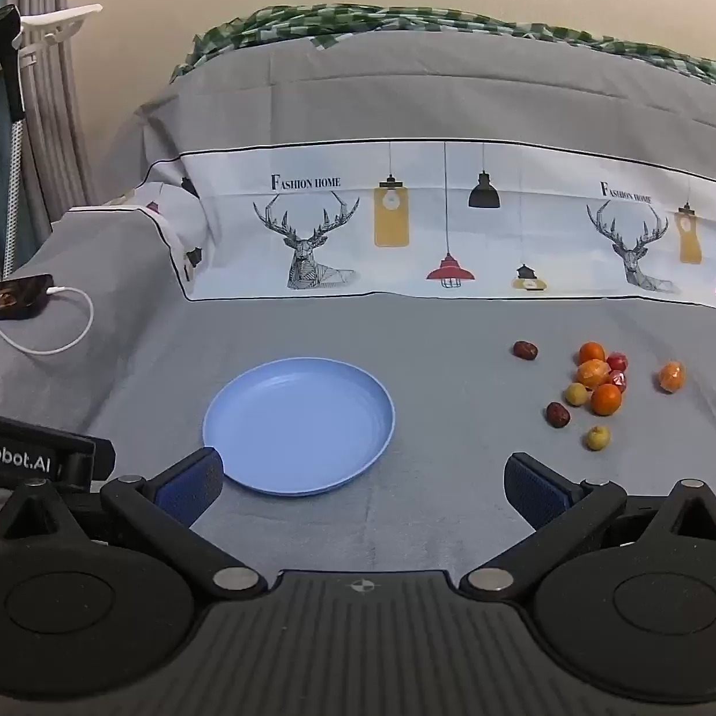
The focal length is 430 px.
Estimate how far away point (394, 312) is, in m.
0.635
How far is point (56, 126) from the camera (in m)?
0.770
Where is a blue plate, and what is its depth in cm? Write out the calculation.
Location: (296, 427)
Endpoints: (202, 426), (394, 426)
Apparent size = 394 - 202 = 192 px
True size ~ 19.7 cm
Distance = focal length * true size / apparent size = 430 * 19.7 / 192 = 44.1 cm
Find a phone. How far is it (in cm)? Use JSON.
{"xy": [22, 296], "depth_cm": 36.6}
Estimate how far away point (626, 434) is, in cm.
41.4
